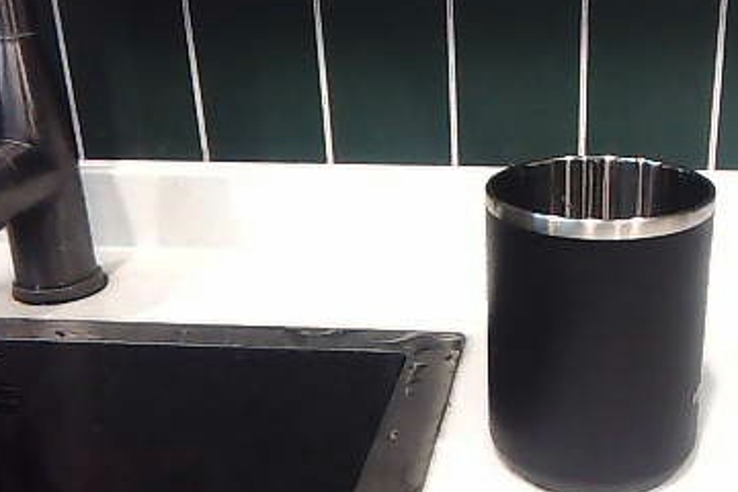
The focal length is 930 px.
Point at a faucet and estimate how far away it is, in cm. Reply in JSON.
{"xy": [17, 185], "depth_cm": 47.0}
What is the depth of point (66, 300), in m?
0.517
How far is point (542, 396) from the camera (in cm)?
33.7
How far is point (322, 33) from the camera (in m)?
0.545
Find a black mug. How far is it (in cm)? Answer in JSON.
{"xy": [601, 238], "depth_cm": 30.7}
